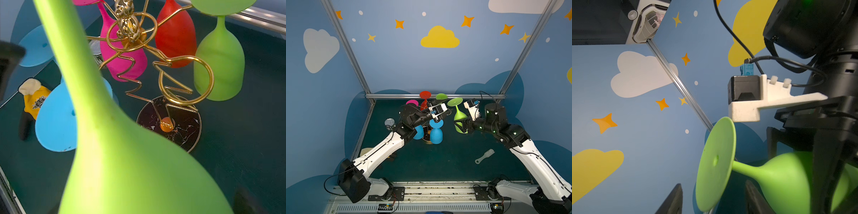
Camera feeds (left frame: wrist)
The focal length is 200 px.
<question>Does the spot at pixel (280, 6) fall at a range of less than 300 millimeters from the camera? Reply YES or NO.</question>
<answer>NO</answer>
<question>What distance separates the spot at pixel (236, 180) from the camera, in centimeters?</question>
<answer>40.1 centimeters</answer>
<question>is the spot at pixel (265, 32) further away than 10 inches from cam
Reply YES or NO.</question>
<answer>YES</answer>
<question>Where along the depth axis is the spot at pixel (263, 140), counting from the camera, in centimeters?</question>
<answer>41.8 centimeters</answer>
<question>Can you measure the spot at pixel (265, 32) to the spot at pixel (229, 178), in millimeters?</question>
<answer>394 millimeters</answer>
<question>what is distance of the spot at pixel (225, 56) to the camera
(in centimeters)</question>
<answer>27.2 centimeters</answer>
